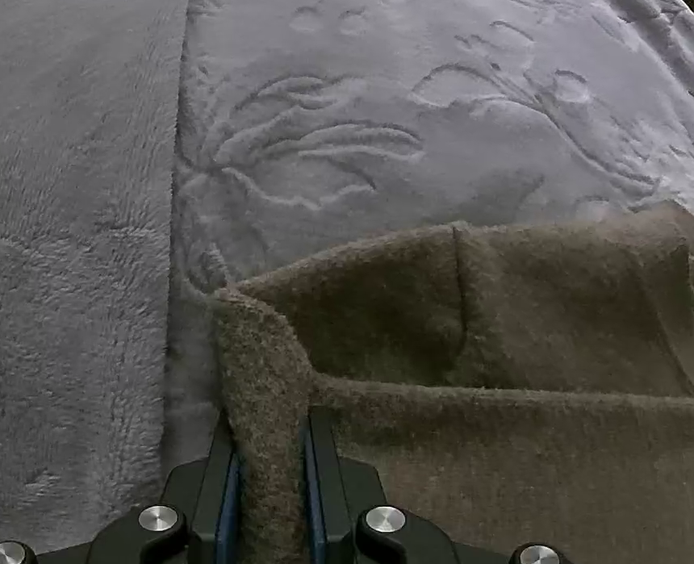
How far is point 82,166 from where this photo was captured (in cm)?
11.6

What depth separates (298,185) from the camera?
15.2cm

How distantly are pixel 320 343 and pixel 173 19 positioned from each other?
4.60 inches

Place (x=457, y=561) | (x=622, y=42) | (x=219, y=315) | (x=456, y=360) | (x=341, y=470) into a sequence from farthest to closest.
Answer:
(x=622, y=42)
(x=456, y=360)
(x=219, y=315)
(x=341, y=470)
(x=457, y=561)

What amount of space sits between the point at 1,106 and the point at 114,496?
110mm

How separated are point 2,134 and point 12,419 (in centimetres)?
7.6

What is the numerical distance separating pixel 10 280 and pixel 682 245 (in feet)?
0.791

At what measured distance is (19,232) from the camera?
4.08 inches

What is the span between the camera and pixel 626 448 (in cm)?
15.2

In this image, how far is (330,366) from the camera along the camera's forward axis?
0.133m

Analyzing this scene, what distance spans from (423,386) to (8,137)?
0.446ft

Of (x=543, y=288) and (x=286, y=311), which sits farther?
(x=543, y=288)

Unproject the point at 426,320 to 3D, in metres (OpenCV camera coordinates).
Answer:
(0.024, 0.011, 0.147)

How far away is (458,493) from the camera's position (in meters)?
0.129

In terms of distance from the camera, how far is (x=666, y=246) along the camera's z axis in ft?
0.584

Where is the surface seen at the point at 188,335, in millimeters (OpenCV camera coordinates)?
(-40, 14, 122)

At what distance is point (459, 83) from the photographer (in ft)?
0.626

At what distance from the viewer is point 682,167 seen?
22.9 cm

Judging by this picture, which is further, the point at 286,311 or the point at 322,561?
the point at 286,311

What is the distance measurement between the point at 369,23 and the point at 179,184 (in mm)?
111

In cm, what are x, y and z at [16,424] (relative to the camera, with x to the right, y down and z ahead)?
(-7.5, 3.3, 9.2)

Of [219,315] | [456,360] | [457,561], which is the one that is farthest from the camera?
[456,360]

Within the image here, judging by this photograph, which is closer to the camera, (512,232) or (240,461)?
(240,461)
